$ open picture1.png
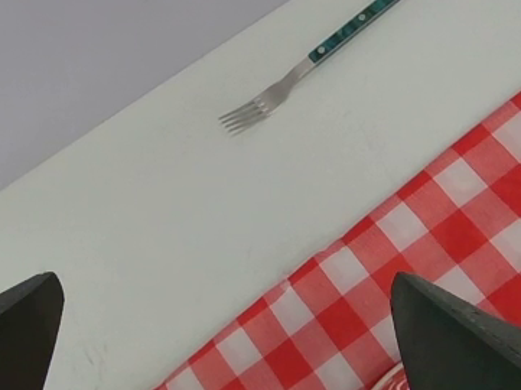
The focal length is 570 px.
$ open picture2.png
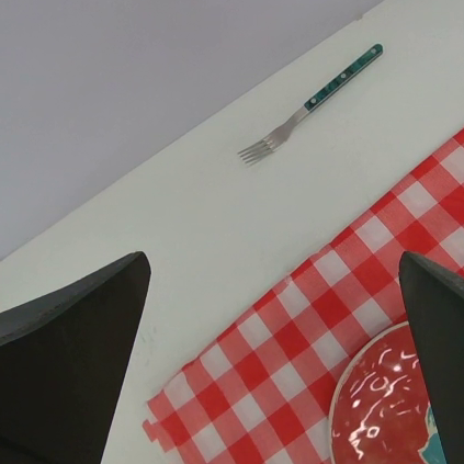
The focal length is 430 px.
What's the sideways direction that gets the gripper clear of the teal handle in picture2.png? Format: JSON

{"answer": "left"}

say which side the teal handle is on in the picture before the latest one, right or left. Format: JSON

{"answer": "right"}

